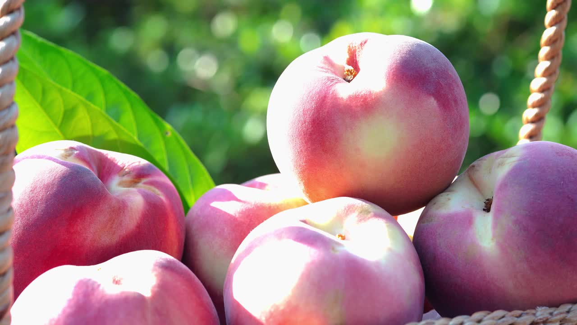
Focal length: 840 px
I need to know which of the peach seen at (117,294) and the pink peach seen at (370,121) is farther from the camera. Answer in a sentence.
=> Between the peach seen at (117,294) and the pink peach seen at (370,121), the greater distance from the camera belongs to the pink peach.
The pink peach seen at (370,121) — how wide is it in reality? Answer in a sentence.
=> The width of the pink peach seen at (370,121) is 7.6 cm.
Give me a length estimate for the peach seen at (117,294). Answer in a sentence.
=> The actual length of the peach seen at (117,294) is close to 6.2 cm.
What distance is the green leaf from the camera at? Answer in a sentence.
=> The estimated depth of the green leaf from the camera is 36.7 cm.
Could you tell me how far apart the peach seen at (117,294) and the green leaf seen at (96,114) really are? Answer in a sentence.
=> The 3D distance between the peach seen at (117,294) and the green leaf seen at (96,114) comes to 12.0 cm.
